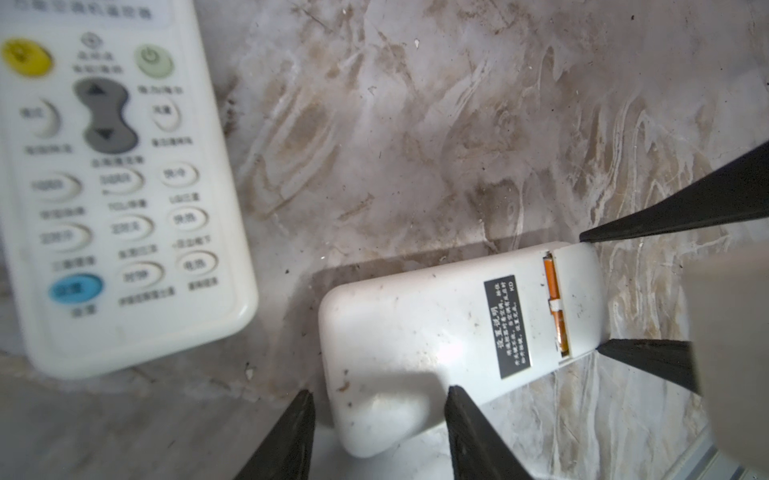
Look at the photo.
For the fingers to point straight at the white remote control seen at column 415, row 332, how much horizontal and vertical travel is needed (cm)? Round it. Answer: 1 centimetre to the right and 2 centimetres up to line up with the white remote control.
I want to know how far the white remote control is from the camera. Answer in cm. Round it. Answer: Looks like 10 centimetres.
